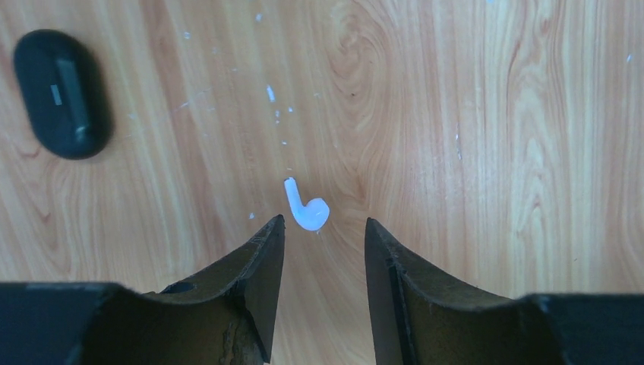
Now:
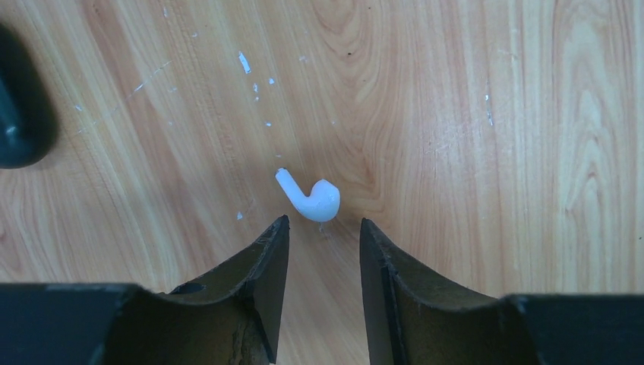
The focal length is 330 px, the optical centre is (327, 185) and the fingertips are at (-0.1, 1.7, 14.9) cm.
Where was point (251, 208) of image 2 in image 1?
[262, 210]
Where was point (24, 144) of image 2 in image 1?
[87, 141]
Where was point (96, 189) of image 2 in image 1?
[134, 183]
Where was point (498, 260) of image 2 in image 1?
[462, 270]
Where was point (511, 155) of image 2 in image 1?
[474, 183]
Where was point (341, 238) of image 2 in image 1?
[334, 241]
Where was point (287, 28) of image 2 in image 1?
[307, 71]
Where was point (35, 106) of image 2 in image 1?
[99, 112]
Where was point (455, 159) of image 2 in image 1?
[430, 183]
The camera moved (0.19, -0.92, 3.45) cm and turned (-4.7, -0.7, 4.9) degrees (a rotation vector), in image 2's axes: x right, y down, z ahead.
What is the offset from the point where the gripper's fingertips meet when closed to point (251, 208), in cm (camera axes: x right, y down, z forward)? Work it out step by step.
Match in image 1: (262, 210)
Lens distortion: small
Without the rotation = (262, 210) rotated by (4.7, 0.7, -4.9) degrees = (268, 188)
Shift in y = 188 − 208 = -20 px
Pixels from centre = 188 − 185 = 3 px
Depth = (focal length × move down − pixels from centre × move ahead) / shift = (330 × (-0.92) − 3 × 3.45) / (-20) = (-303.6 − 10.35) / (-20) = -313.95 / (-20) = 15.7 cm
Right of the camera = (x − centre x) × depth / focal length = (251 − 327) × 15.7 / 330 = -3.6 cm
Down from the camera = (y − centre y) × depth / focal length = (208 − 185) × 15.7 / 330 = 1.1 cm
Offset = (right, down, depth) − fingertips = (-3.6, 1.1, 15.7) − (-0.1, 1.7, 14.9) = (-3.5, -0.6, 0.8) cm
Between the fingers? maybe
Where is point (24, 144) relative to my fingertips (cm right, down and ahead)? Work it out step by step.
Match in image 1: (87, 141)
Lens distortion: small
Without the rotation = (87, 141) rotated by (4.7, 0.7, -4.9) degrees = (86, 134)
Shift in x = 86 − 24 = 62 px
Pixels from centre = 86 − 327 = -241 px
Depth = (focal length × move right − pixels from centre × move ahead) / shift = (330 × 0.19 − (-241) × 3.45) / 62 = (62.7 − (-831.45)) / 62 = 894.15 / 62 = 14.4 cm
Right of the camera ≈ -13.4 cm
Down from the camera ≈ -1.8 cm
Offset = (right, down, depth) − fingertips = (-13.4, -1.8, 14.4) − (-0.1, 1.7, 14.9) = (-13.3, -3.5, -0.5) cm
Between the fingers? no
